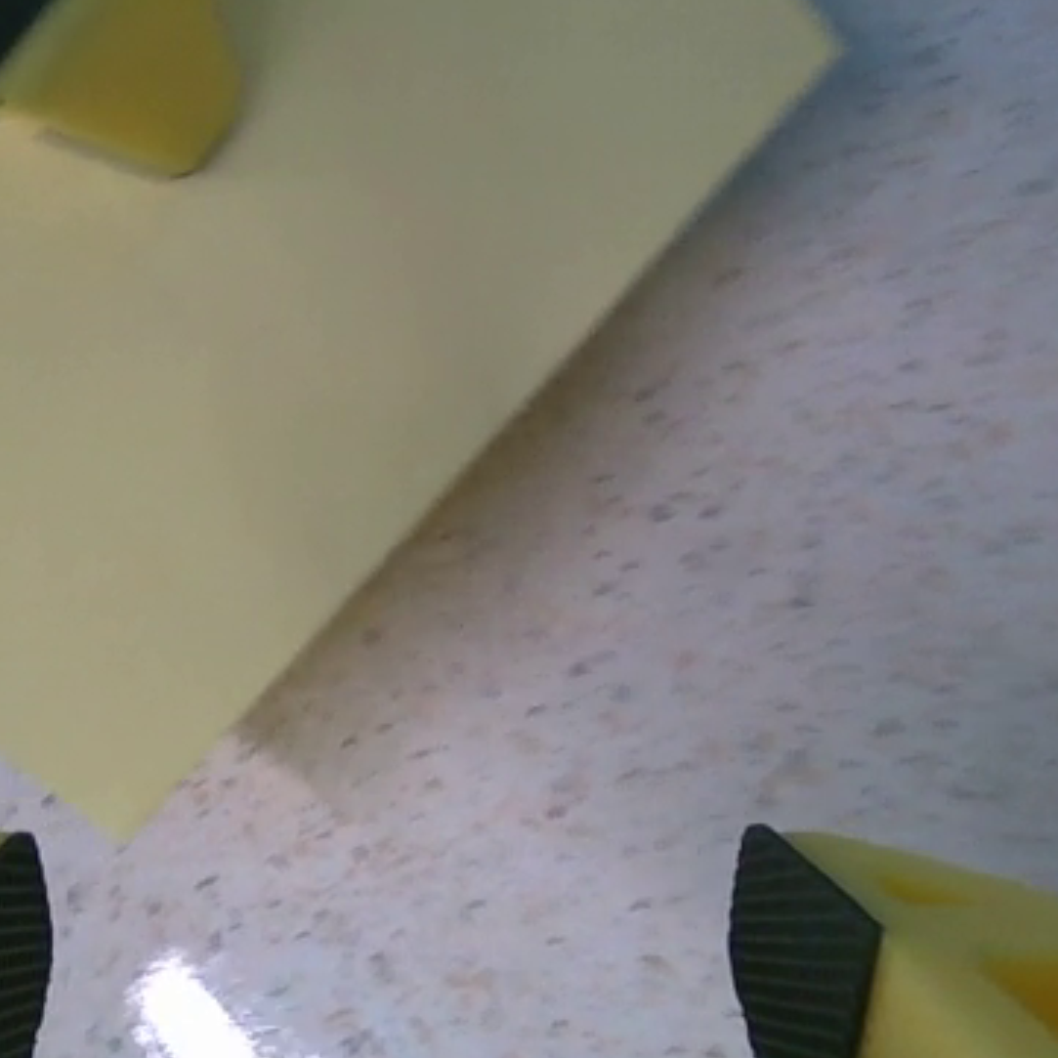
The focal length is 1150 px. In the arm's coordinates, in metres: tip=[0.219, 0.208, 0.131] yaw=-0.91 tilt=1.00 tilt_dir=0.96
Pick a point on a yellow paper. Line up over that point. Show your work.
Yellow paper: at (80, 458)
Spot straight below the gripper: (700, 969)
Offset right in the image ≈ -0.066 m
Offset up in the image ≈ 0.069 m
Image right, in the arm's axes = (cos(yaw), sin(yaw)) = (cos(-0.91), sin(-0.91)) = (0.614, -0.790)
Image up, in the arm's axes = (-sin(yaw), cos(yaw)) = (0.790, 0.614)
Move = offset right × image right + offset up × image up = -0.066 × (0.614, -0.790) + 0.069 × (0.790, 0.614) = (0.014, 0.095) m
New position = tip + move = (0.219, 0.208) + (0.014, 0.095) = (0.233, 0.303) m
Distance to move = √(0.014² + 0.095²) = 0.096 m
Lined up before the move (within 0.02 m)? 0.096 ≥ 0.02, so no
